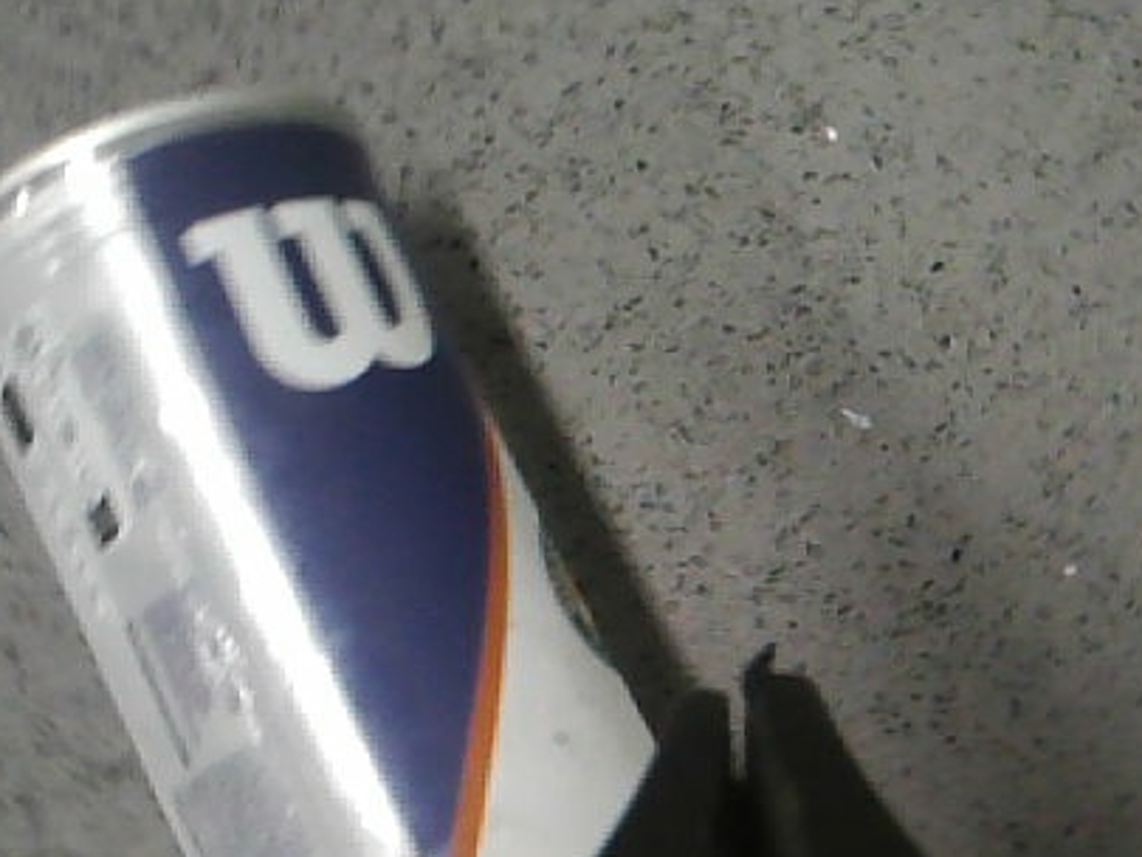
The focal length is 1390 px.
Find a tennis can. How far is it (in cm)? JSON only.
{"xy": [283, 584], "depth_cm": 18.9}
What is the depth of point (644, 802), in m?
0.093
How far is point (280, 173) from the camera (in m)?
0.203
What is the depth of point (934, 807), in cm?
27.2
